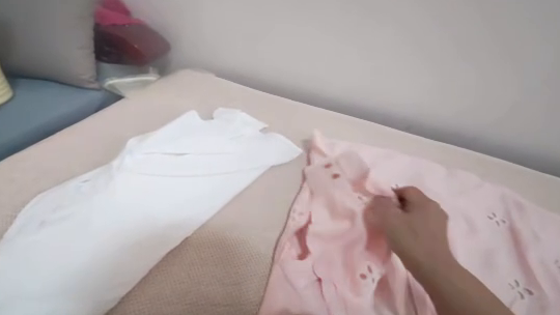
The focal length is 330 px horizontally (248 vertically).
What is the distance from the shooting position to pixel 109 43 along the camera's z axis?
0.716m

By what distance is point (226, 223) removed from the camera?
0.483 meters

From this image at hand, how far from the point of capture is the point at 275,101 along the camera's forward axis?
31.12 inches

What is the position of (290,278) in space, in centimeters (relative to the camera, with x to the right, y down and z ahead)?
(0.7, 19.5, 42.7)

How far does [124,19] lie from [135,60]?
13.5cm

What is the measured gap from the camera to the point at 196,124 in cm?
62.1

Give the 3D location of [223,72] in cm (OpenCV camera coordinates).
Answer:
(-14.4, -28.6, 79.7)

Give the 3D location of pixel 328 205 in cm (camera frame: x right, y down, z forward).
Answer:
(6.4, 9.1, 51.5)

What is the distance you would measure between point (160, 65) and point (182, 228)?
24.06 inches

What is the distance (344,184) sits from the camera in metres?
0.523

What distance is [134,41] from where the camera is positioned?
2.387ft

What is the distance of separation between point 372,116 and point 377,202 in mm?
433

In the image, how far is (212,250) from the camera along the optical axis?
447mm

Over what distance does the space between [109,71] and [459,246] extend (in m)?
0.846

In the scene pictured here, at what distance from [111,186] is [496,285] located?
58.4 cm

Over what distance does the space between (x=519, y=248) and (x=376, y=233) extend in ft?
1.065

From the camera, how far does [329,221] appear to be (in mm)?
489

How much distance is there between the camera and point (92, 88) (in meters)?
0.674
